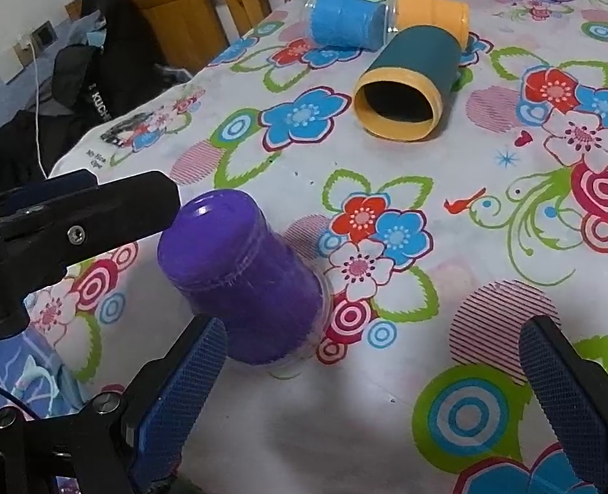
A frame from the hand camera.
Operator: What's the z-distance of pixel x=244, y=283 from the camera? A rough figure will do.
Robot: roughly 17 cm
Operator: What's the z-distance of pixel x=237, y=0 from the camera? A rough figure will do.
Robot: roughly 75 cm
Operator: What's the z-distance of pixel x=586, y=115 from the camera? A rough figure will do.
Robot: roughly 25 cm
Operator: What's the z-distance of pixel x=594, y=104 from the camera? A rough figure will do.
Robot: roughly 25 cm
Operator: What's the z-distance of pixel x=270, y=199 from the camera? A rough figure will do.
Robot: roughly 30 cm
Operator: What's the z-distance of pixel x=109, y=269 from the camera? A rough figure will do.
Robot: roughly 31 cm
